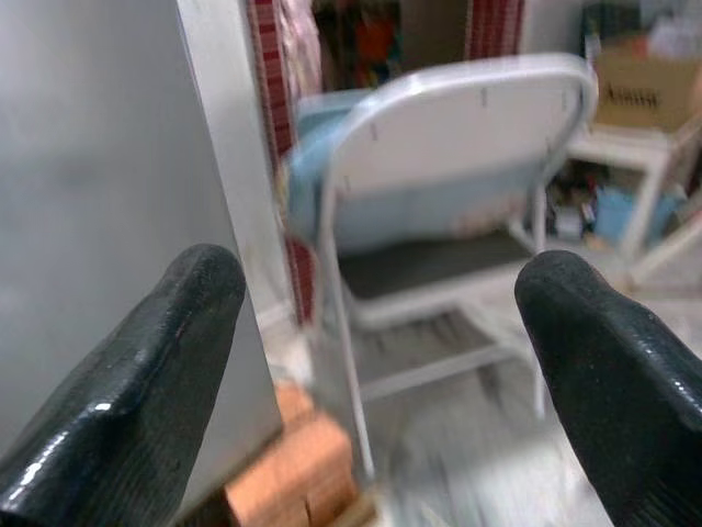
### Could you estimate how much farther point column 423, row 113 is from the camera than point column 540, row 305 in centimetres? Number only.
45.8

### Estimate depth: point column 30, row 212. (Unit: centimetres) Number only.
38.8

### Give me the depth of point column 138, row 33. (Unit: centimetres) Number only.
40.8

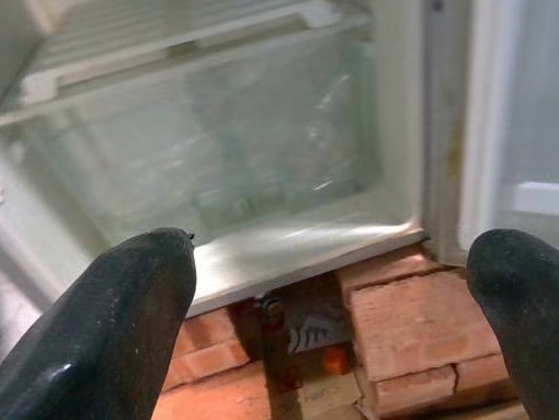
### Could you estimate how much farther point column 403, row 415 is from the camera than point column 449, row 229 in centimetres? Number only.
9.0

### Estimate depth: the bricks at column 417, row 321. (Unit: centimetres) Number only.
49.7

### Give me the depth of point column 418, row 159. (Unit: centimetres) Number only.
46.9

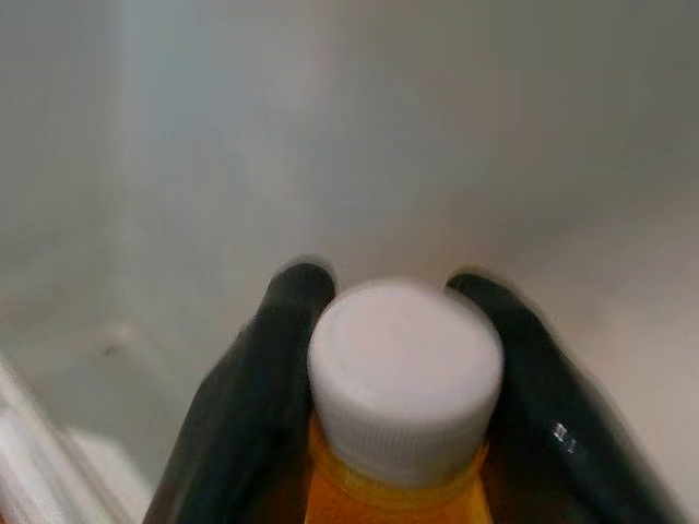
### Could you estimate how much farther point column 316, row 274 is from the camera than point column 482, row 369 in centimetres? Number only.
2.4

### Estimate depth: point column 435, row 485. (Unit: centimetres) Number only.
6.1

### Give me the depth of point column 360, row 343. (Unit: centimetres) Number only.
6.4

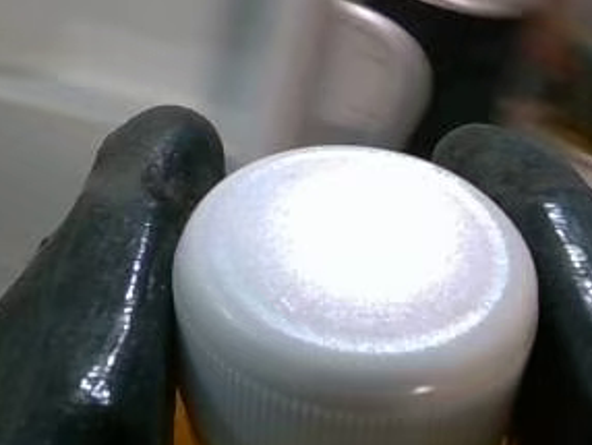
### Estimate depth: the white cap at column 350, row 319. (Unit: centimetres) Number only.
6.2

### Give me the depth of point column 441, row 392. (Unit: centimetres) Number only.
6.1

